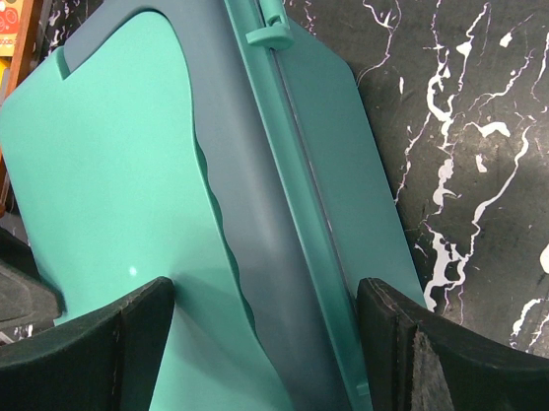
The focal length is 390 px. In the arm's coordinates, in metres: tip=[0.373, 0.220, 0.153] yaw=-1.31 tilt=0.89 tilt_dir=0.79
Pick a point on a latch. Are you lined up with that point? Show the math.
Latch: pixel (276, 34)
Spot straight below the gripper: (265, 283)
Gap right in the picture ~ 0.005 m
Gap up in the picture ~ 0.090 m
Picture right, in the arm's axes = (cos(yaw), sin(yaw)) = (cos(-1.31), sin(-1.31)) = (0.258, -0.966)
Picture up, in the arm's axes = (-sin(yaw), cos(yaw)) = (0.966, 0.258)
Move = gap right * picture right + gap up * picture up = 0.005 * (0.258, -0.966) + 0.090 * (0.966, 0.258) = (0.088, 0.018) m
Goal = tip + move = (0.373, 0.220) + (0.088, 0.018) = (0.461, 0.238) m
Distance to move = sqrt(0.088**2 + 0.018**2) = 0.090 m
Lined up (within 0.02 m)? 0.090 >= 0.02, so no
